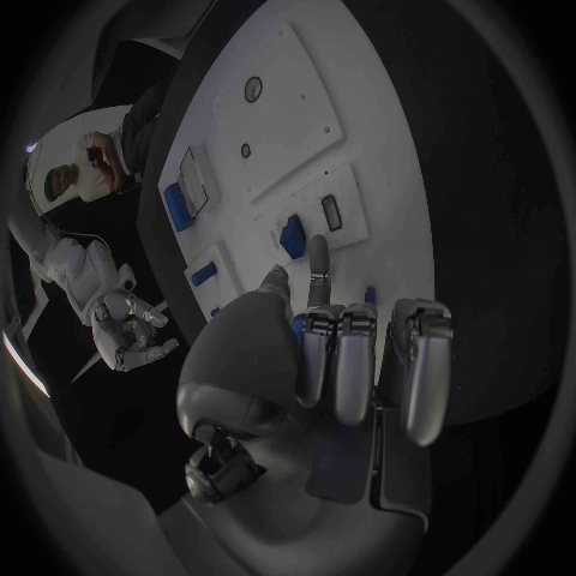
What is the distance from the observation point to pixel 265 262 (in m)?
0.182

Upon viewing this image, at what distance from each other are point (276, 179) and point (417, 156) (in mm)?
119

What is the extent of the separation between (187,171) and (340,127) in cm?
19.1

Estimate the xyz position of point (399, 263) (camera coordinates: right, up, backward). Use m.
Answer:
(0.095, 0.018, -0.122)

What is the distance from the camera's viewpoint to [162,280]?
1.430ft

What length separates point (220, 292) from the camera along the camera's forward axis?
9.59 inches

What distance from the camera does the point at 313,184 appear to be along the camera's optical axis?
0.407 feet

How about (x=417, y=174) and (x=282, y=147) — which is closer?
(x=417, y=174)

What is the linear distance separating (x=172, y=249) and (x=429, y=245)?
0.450m

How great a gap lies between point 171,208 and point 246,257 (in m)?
0.142

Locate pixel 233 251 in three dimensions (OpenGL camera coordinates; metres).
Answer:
(-0.077, 0.041, -0.212)

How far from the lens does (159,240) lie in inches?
13.73

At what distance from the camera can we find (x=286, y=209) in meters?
0.145

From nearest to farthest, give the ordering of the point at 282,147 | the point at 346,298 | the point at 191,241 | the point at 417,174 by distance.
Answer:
the point at 417,174 → the point at 282,147 → the point at 346,298 → the point at 191,241

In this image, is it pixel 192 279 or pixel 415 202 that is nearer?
pixel 415 202

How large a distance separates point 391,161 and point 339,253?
0.261ft

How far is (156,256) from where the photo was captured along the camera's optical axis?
0.396 m

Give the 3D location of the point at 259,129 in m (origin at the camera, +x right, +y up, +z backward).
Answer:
(-0.028, 0.119, -0.123)

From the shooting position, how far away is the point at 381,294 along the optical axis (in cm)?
14.1

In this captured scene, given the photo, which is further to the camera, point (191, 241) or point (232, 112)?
point (191, 241)

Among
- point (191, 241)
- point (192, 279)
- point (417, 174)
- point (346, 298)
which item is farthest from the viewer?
point (191, 241)

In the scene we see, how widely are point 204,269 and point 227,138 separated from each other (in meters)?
0.140

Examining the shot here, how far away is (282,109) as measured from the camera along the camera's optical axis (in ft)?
0.351
